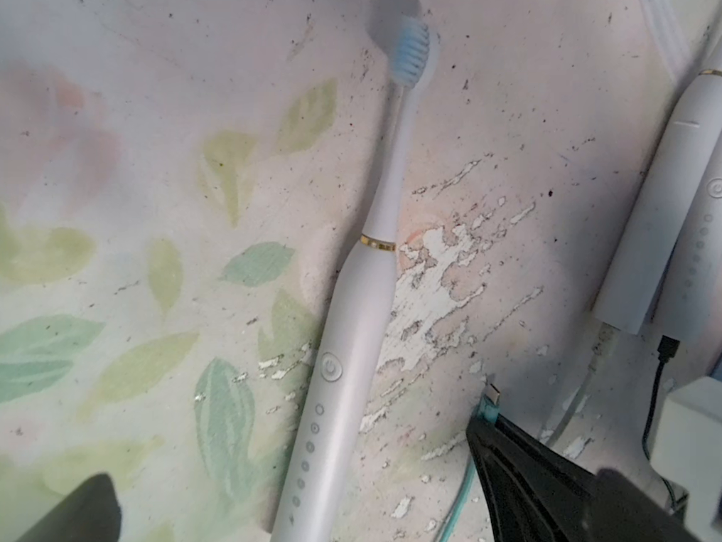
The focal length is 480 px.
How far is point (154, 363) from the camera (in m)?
0.169
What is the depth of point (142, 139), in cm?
15.0
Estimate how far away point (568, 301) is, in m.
0.265
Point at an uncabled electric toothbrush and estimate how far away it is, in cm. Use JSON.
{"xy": [364, 288], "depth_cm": 17.9}
